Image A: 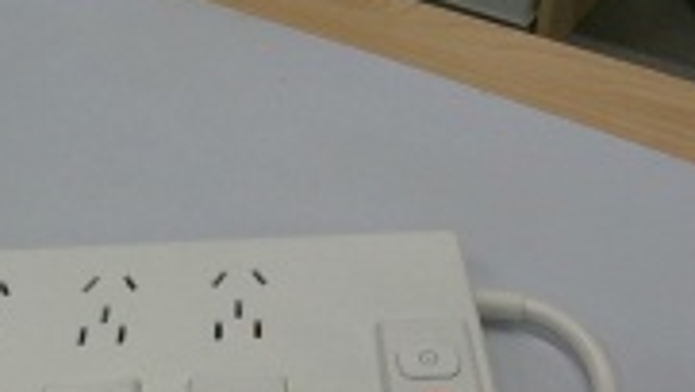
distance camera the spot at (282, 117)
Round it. About 0.39 meters.
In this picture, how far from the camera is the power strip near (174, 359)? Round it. About 0.25 meters.
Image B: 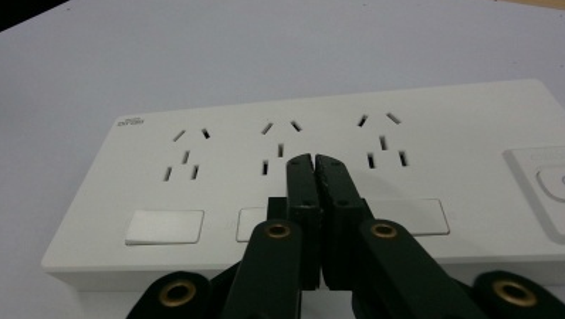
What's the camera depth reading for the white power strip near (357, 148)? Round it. About 0.13 meters.
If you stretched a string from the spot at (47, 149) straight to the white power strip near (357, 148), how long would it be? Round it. About 0.19 meters.
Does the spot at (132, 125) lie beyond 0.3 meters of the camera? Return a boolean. False
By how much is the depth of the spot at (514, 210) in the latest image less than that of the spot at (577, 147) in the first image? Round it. 0.28 meters.
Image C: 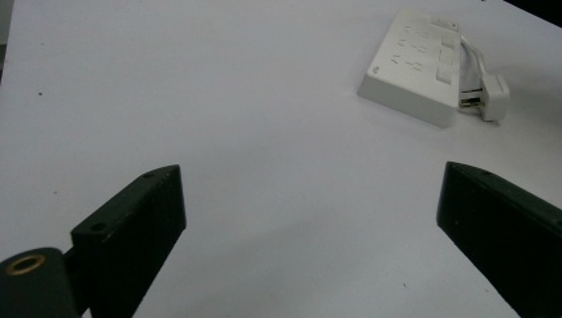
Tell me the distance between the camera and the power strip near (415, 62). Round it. About 0.29 meters.
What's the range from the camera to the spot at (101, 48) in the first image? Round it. About 0.44 meters.
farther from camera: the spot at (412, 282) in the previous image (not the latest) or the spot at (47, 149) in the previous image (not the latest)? The spot at (47, 149) in the previous image (not the latest).
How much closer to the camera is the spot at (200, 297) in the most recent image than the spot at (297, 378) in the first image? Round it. 0.10 meters.
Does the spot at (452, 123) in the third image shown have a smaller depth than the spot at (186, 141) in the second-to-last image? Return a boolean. False
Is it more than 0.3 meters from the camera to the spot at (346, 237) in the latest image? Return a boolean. False
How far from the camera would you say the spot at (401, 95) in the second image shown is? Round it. About 0.15 meters.
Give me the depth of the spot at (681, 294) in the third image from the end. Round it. About 0.31 meters.
